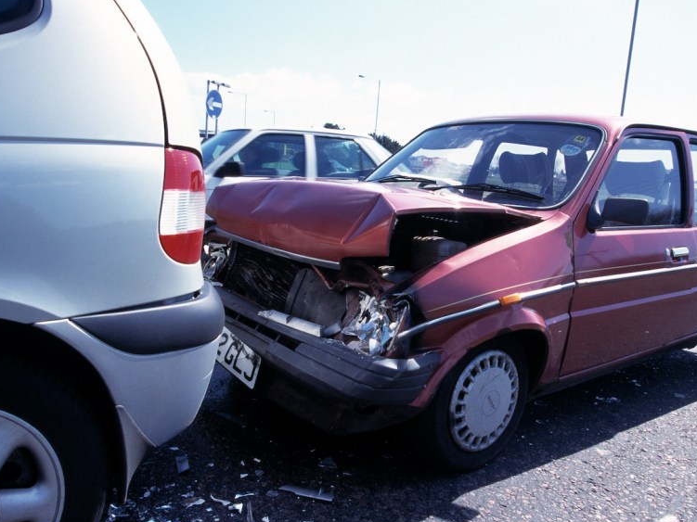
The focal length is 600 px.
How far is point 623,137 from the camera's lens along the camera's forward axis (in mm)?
3493

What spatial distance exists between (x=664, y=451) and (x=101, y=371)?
3027mm

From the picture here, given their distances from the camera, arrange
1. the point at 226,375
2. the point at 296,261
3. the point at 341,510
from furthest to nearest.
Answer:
the point at 226,375, the point at 296,261, the point at 341,510

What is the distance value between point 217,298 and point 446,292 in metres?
0.97

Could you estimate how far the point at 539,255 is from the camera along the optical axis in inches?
114

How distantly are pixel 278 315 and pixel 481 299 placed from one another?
38.8 inches

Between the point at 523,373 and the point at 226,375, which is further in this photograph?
the point at 226,375

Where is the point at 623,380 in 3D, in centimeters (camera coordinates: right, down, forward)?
(208, 91, 448)

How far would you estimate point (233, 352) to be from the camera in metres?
3.02

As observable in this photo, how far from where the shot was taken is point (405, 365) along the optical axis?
7.93ft

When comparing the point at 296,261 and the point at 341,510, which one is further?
the point at 296,261

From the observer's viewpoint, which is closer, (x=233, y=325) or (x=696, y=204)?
(x=233, y=325)

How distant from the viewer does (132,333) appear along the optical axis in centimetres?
176

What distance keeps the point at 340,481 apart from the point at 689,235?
2.78m

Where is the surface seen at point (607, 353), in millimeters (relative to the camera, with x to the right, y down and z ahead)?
(1496, 536, 3415)

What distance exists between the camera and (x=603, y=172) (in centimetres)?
330

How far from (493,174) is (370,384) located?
1.81m

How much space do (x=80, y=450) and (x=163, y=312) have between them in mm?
455

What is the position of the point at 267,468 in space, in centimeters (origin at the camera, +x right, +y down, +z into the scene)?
(-37, 97, 278)

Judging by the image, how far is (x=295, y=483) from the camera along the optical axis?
2.67 m

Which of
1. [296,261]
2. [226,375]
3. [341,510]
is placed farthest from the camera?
[226,375]

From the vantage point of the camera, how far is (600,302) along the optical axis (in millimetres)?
3201

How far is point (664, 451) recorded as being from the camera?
331 centimetres
